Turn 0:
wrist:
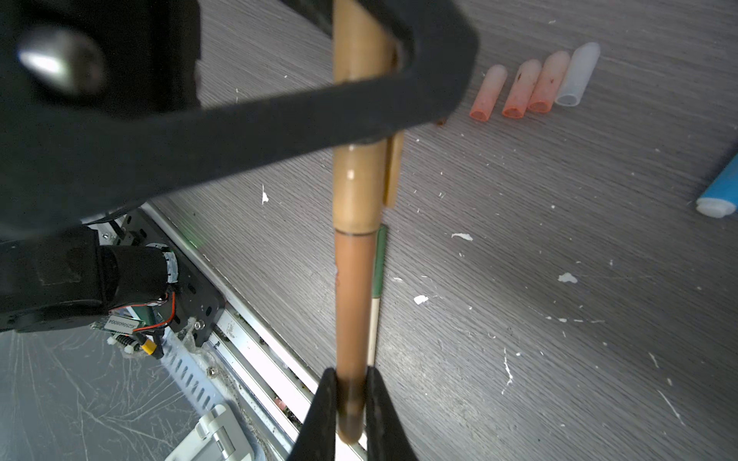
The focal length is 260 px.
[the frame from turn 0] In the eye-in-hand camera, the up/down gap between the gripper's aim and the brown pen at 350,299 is 3.6 cm up.
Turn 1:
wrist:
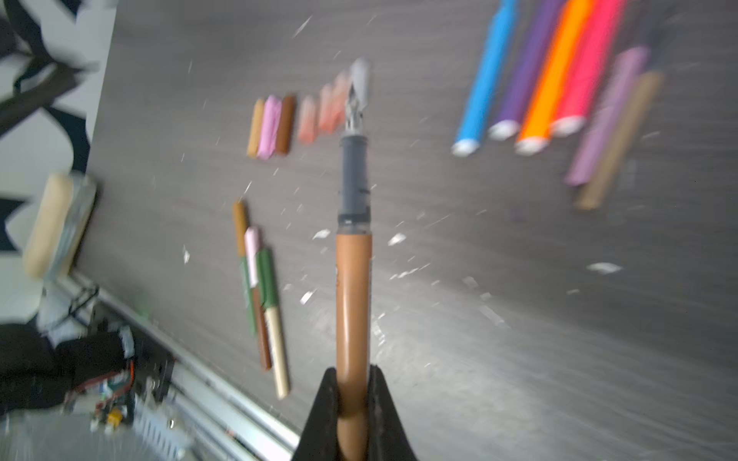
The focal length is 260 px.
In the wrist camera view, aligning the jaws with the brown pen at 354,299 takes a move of 0.1 cm to the right and 3.6 cm up.
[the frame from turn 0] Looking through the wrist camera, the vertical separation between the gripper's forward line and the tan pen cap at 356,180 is 7.1 cm up.
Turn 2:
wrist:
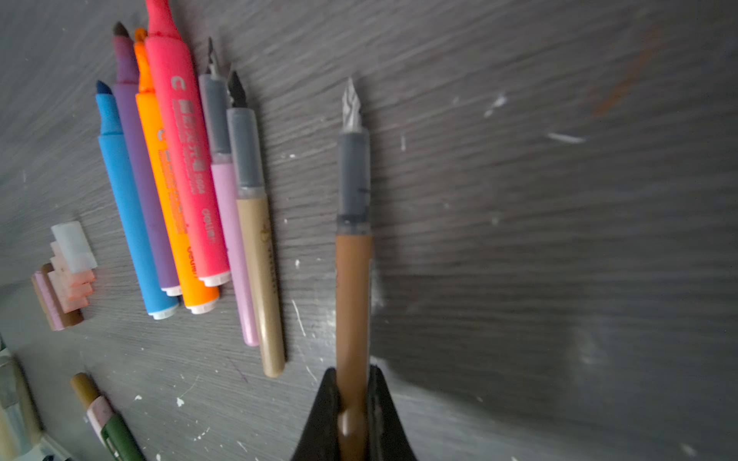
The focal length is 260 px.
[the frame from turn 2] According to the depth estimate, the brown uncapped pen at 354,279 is 7.6 cm from the camera.
